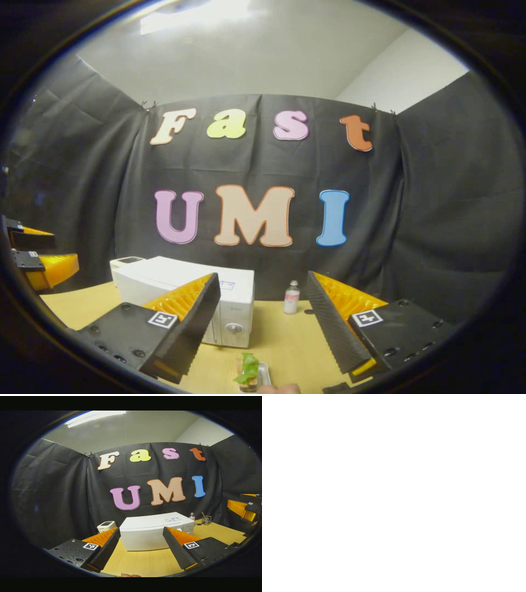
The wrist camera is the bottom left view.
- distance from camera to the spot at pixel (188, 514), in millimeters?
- 714 millimeters
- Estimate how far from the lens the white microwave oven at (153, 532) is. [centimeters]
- 38.3 centimeters
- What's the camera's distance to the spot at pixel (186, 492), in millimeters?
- 727 millimeters
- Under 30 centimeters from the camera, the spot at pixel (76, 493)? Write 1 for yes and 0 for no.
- 0
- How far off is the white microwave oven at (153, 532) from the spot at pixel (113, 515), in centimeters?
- 55.3 centimeters
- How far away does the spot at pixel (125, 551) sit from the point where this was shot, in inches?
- 19.0 inches
